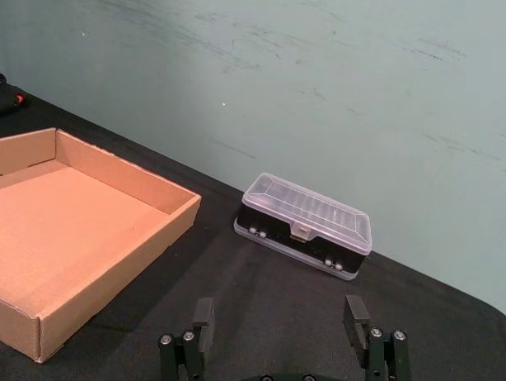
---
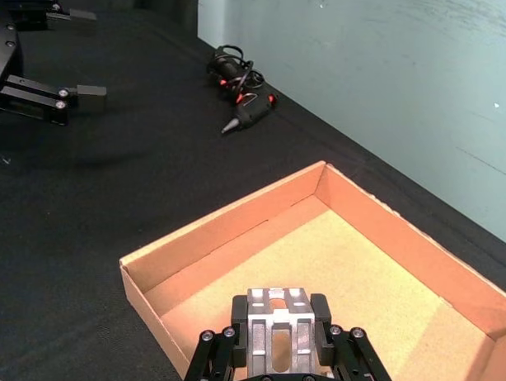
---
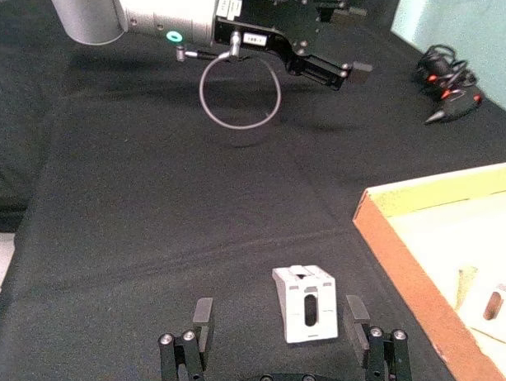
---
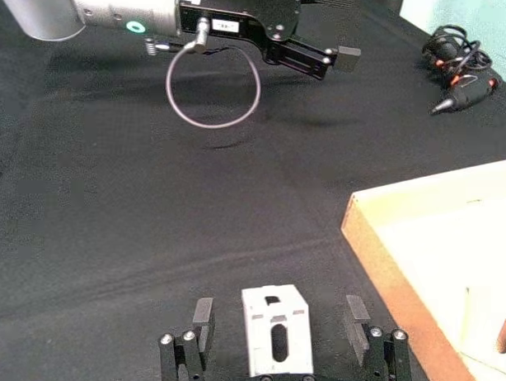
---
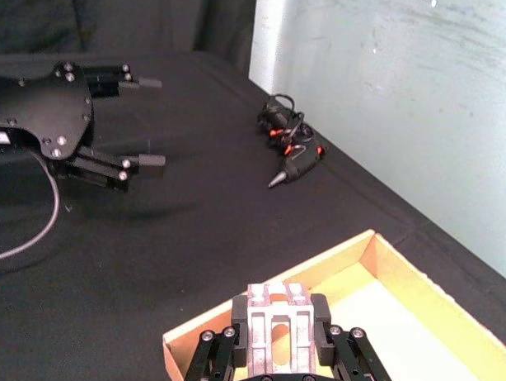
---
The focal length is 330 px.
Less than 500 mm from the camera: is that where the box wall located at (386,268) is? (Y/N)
Y.

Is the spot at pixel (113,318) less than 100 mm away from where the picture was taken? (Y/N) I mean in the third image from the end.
N.

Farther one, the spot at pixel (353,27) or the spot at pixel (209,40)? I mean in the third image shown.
The spot at pixel (353,27) is more distant.

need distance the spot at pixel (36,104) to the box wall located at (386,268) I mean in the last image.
Approximately 303 mm.

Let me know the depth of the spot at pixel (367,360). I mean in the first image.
I'd estimate 125 mm.

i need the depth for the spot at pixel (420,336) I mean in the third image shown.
Maybe 222 mm.

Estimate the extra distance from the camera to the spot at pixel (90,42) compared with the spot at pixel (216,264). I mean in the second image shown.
250 mm farther.

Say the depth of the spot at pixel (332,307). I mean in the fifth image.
It's 270 mm away.

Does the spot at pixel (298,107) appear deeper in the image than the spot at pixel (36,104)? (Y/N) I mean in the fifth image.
Y.

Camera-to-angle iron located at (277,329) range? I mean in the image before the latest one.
180 mm or so.

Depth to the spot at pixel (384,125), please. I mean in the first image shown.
Its depth is about 629 mm.

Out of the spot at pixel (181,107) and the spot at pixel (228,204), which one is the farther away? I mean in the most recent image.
Farther: the spot at pixel (181,107)

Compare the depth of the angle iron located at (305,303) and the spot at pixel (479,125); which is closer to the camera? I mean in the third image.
Closer: the angle iron located at (305,303)

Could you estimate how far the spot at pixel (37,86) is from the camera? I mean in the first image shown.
907 mm or so.

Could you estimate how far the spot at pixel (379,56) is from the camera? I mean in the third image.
Close to 562 mm.

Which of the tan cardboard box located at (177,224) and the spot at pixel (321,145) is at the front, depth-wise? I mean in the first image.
Pretty sure it's the tan cardboard box located at (177,224).

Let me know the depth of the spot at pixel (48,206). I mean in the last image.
Somewhere near 302 mm.

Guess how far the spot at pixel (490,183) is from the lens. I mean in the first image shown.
Approximately 598 mm.

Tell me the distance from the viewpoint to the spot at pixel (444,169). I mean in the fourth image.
I'd say 307 mm.

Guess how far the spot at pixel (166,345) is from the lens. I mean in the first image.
Around 129 mm.

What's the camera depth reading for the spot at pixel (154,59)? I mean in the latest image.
Depth: 625 mm.

